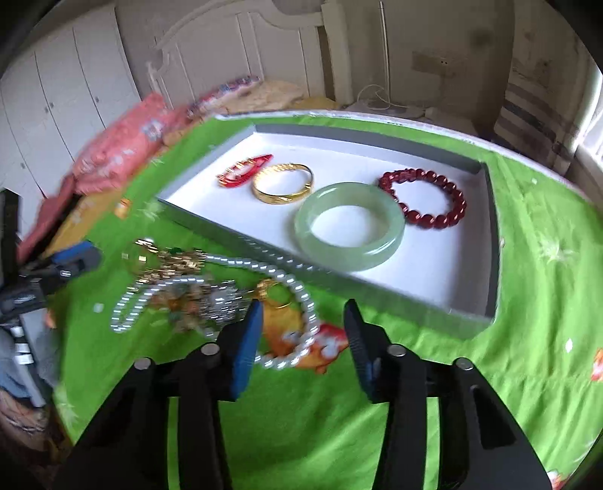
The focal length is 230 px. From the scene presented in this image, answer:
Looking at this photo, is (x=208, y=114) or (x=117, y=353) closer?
(x=117, y=353)

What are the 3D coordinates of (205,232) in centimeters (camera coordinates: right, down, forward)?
(-8.2, -1.4, 18.4)

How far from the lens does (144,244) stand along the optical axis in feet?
0.67

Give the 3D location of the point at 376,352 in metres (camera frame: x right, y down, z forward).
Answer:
(0.027, 0.038, 0.077)

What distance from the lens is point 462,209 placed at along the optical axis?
6.22 inches

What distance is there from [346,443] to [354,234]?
0.457ft

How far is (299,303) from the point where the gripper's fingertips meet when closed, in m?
0.01

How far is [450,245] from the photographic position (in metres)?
0.15

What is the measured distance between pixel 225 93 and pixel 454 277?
0.99 metres

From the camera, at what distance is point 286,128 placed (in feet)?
0.88

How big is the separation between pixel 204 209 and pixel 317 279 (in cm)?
14.8

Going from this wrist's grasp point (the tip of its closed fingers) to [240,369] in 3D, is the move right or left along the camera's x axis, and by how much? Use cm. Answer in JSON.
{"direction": "left", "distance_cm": 2.4}

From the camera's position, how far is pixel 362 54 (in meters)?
0.68

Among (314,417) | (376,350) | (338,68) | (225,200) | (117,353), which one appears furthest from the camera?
(338,68)

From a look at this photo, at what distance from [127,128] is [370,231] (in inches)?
46.20

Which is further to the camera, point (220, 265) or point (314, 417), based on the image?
point (220, 265)

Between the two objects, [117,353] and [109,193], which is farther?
[109,193]

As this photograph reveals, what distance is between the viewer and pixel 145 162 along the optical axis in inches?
34.23

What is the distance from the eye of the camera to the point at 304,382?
11.2 centimetres

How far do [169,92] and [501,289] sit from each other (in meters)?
1.99

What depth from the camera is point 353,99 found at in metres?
0.85

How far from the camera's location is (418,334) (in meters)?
0.12

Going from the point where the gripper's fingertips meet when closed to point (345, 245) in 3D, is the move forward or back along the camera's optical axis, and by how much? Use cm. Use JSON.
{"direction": "forward", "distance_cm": 3.6}

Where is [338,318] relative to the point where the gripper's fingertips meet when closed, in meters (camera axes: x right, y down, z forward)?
(0.020, 0.005, 0.004)

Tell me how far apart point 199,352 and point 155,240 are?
18.4 centimetres

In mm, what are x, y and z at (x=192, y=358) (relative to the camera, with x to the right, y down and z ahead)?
(-40, 39, 69)

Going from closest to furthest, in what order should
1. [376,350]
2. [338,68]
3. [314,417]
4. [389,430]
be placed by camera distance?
[389,430] → [376,350] → [314,417] → [338,68]
